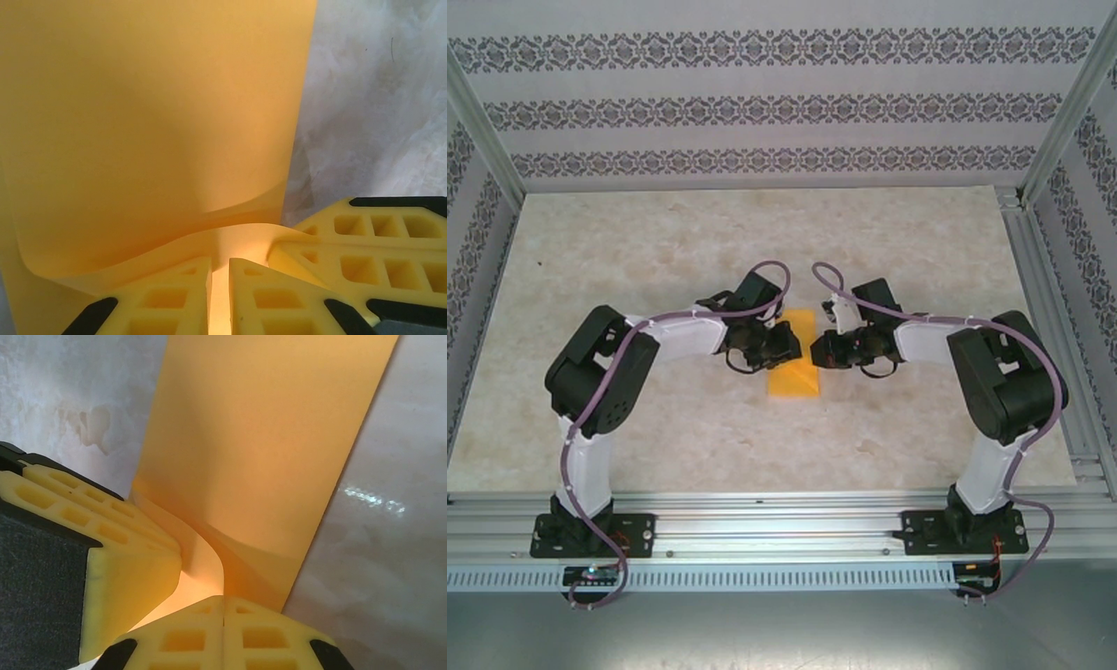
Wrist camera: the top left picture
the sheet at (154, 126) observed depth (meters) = 0.074
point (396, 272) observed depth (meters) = 0.084
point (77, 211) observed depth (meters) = 0.069
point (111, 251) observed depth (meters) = 0.078
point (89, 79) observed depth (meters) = 0.062
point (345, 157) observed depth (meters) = 0.144
